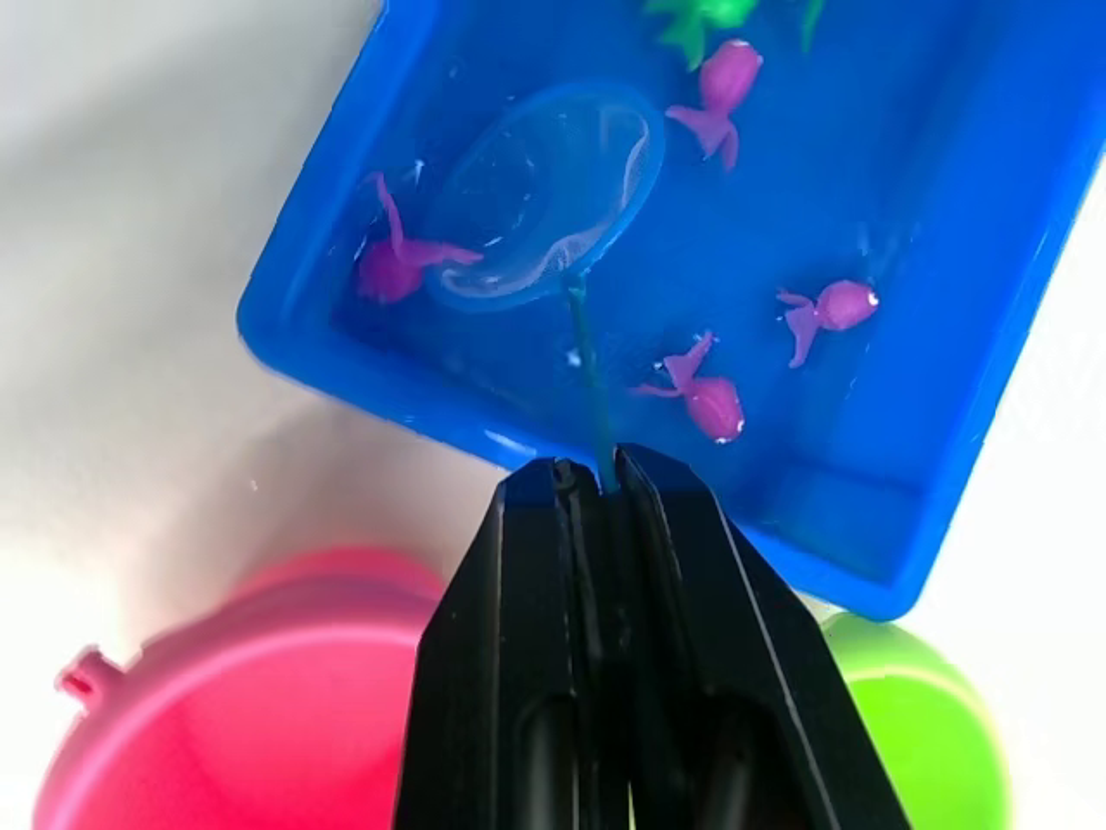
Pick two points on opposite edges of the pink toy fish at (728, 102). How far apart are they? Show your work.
Actual span ≈ 3.6 cm
Opposite edges: (699, 140), (763, 58)
Span in the image = √((763 - 699)² + (140 - 58)²) = 104 px
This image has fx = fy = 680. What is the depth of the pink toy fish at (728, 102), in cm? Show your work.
Depth = focal length · actual span / span in the image = 680 · 3.6 / 104 = 23.5 cm
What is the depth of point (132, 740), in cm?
15.6
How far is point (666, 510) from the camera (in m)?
0.070
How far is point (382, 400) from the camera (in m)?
0.153
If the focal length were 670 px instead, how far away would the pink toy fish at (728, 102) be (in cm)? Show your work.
Depth = focal length · actual span / span in the image = 670 · 3.6 / 104 = 23.2 cm
